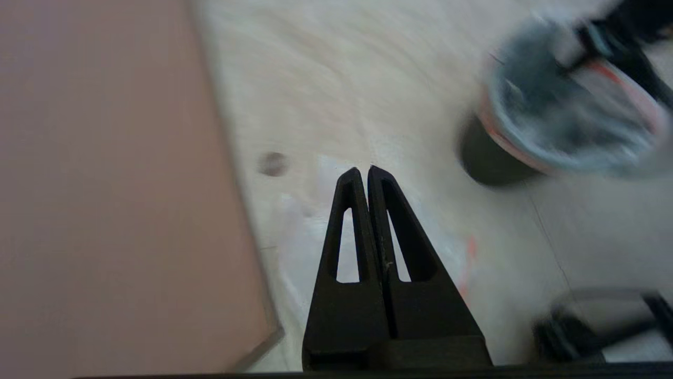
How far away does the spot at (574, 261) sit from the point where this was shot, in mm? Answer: Approx. 740 mm.
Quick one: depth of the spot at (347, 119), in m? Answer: Approx. 0.865 m.
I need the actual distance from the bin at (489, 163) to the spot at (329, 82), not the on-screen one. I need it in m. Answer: Approx. 0.443 m.
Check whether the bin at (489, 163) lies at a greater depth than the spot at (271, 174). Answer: Nope.
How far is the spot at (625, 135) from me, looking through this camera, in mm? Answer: Approx. 495 mm.
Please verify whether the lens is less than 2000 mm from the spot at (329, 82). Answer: Yep.
